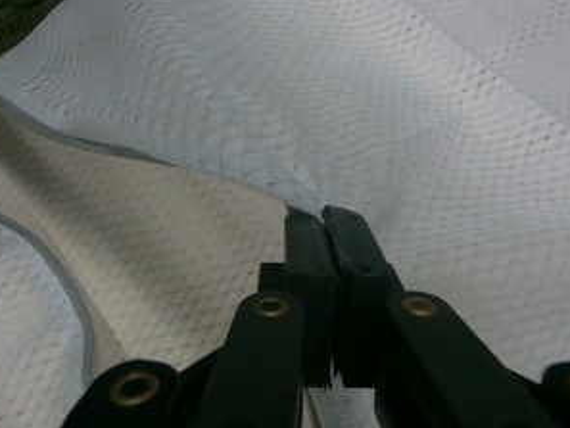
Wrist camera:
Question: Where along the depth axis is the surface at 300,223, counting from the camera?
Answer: 10.6 centimetres

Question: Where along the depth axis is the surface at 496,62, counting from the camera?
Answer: 23.3 centimetres

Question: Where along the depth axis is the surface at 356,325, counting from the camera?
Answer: 7.9 centimetres

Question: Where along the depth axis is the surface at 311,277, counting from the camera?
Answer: 7.9 centimetres

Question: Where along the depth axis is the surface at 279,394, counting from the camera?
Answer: 5.3 centimetres

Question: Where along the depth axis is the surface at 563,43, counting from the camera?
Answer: 23.7 centimetres

